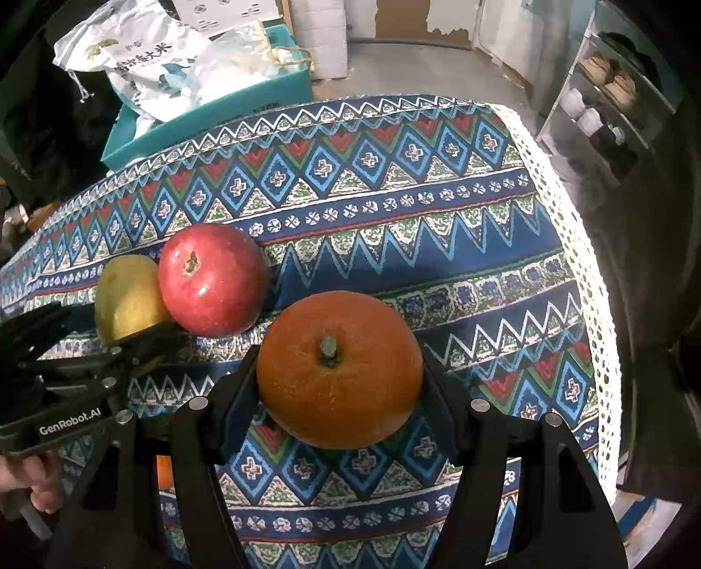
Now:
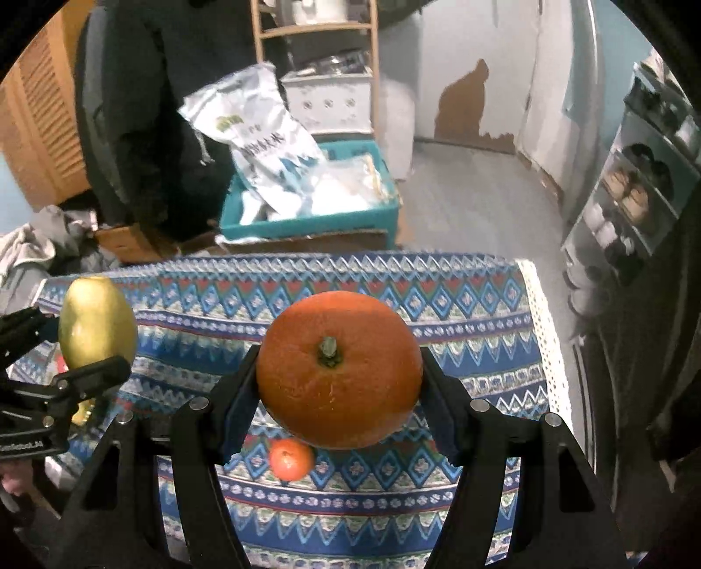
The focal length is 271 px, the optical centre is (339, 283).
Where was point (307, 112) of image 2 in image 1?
[200, 15]
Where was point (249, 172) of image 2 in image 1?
[132, 91]
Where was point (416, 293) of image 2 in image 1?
[324, 154]
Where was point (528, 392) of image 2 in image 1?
[551, 305]
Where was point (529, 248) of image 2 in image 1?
hidden
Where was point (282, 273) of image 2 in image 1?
[137, 180]
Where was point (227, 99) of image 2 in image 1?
[100, 29]
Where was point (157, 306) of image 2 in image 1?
[37, 273]
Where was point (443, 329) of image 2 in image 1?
[378, 203]
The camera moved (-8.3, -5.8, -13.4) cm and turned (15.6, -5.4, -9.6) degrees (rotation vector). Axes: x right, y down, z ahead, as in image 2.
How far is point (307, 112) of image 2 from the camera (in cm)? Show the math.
Same point in image 1: (200, 15)
Lens distortion: too large to triangulate
Depth ≈ 58.6 cm
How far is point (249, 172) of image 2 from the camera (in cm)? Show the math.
Same point in image 1: (132, 91)
Lens distortion: too large to triangulate
Depth ≈ 51.1 cm
